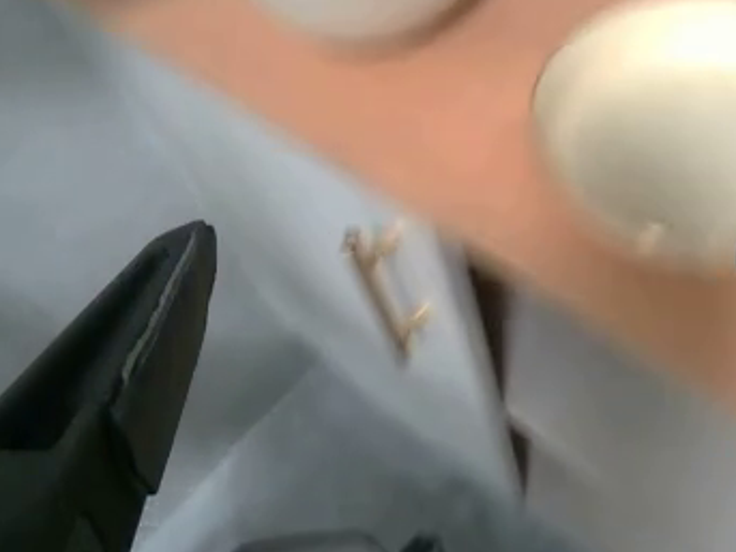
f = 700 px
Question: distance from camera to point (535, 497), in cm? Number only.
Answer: 84.1

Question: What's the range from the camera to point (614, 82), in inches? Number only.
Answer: 11.5

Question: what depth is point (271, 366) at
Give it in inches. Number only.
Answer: 43.0

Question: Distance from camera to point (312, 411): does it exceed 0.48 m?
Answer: yep

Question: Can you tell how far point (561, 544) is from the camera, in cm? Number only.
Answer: 92.0

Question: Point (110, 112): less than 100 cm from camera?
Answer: yep

